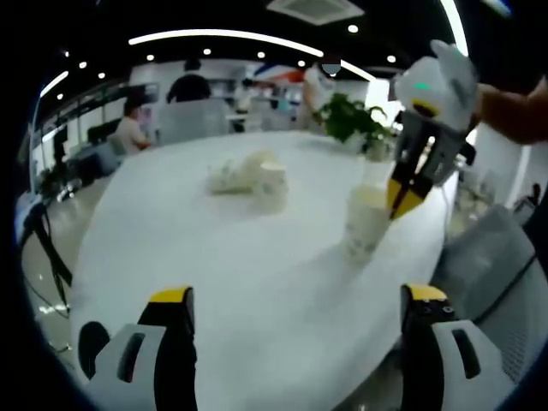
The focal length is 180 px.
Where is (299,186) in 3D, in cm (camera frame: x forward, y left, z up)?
(45.7, -1.8, 6.1)

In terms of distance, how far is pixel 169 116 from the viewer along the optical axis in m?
0.78

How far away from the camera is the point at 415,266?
24.3 cm

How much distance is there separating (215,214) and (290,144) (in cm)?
67.0

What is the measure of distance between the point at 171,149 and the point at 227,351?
3.074 ft

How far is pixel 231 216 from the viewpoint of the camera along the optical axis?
12.70 inches

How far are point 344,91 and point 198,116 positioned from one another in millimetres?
5973

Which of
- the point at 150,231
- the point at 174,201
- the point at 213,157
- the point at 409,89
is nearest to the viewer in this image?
the point at 409,89

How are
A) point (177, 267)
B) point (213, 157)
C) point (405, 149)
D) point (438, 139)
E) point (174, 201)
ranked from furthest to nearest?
point (213, 157)
point (174, 201)
point (177, 267)
point (405, 149)
point (438, 139)

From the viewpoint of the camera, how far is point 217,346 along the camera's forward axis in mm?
132

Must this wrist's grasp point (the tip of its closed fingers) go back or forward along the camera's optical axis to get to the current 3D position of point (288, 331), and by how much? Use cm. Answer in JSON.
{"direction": "forward", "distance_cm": 3.4}

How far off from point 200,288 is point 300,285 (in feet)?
0.41

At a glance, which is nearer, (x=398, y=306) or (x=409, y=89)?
(x=409, y=89)

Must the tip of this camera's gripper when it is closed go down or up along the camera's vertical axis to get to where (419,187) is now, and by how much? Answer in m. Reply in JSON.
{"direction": "up", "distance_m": 0.076}

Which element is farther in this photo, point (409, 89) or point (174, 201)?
point (174, 201)

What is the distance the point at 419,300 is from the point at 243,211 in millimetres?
317

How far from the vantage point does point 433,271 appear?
235mm

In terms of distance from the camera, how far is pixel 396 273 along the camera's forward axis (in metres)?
0.23

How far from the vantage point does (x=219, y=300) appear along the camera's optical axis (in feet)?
0.59

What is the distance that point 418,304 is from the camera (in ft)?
0.23

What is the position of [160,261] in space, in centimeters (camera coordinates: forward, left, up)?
(20.8, 19.2, -7.4)

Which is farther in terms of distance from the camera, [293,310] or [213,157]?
[213,157]

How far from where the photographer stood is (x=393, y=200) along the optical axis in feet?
0.63

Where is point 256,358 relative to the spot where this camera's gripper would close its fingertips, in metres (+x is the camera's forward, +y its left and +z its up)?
(0.005, 0.031, -0.091)

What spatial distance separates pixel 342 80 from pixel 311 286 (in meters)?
6.83

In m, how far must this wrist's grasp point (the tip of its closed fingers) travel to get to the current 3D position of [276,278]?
0.10

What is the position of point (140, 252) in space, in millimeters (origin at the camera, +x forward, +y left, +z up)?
(211, 242, -67)
